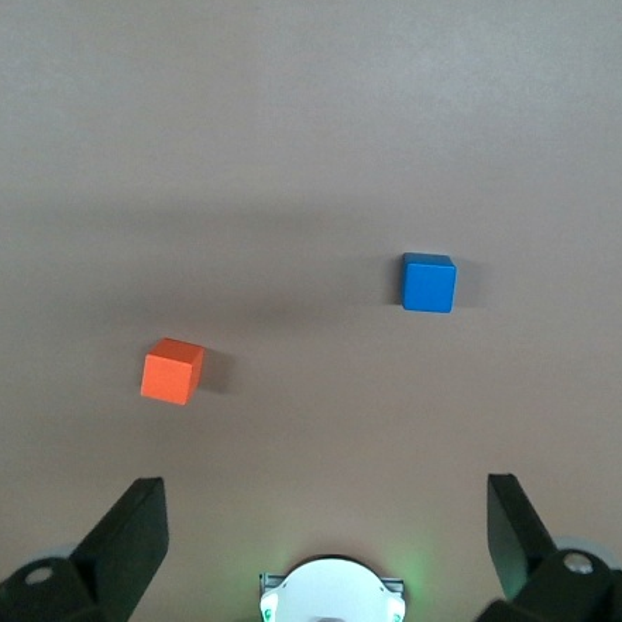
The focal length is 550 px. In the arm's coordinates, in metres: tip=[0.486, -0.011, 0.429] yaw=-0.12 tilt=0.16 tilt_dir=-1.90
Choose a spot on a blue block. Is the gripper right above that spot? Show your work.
Blue block: at (430, 275)
Where the gripper would land: (361, 234)
Offset right in the picture: about 0.070 m
Offset up in the picture: about -0.034 m
Picture right, in the arm's axes = (cos(yaw), sin(yaw)) = (cos(-0.12), sin(-0.12)) = (0.993, -0.120)
Picture up, in the arm's axes = (-sin(yaw), cos(yaw)) = (0.120, 0.993)
Move = offset right * picture right + offset up * picture up = 0.070 * (0.993, -0.120) + (-0.034) * (0.120, 0.993) = (0.065, -0.042) m
Target = tip + move = (0.486, -0.011) + (0.065, -0.042) = (0.551, -0.053) m
Distance to move = sqrt(0.065^2 + (-0.042)^2) = 0.077 m
Lined up (within 0.02 m)? 0.077 >= 0.02, so no
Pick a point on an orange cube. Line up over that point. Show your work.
Orange cube: at (172, 367)
Where the gripper would land: (361, 234)
Offset right in the picture: about -0.198 m
Offset up in the picture: about -0.132 m
Picture right, in the arm's axes = (cos(yaw), sin(yaw)) = (cos(-0.12), sin(-0.12)) = (0.993, -0.120)
Picture up, in the arm's axes = (-sin(yaw), cos(yaw)) = (0.120, 0.993)
Move = offset right * picture right + offset up * picture up = -0.198 * (0.993, -0.120) + (-0.132) * (0.120, 0.993) = (-0.212, -0.107) m
Target = tip + move = (0.486, -0.011) + (-0.212, -0.107) = (0.274, -0.118) m
Distance to move = sqrt((-0.212)^2 + (-0.107)^2) = 0.237 m
Already lined up (within 0.02 m)? 0.237 >= 0.02, so no
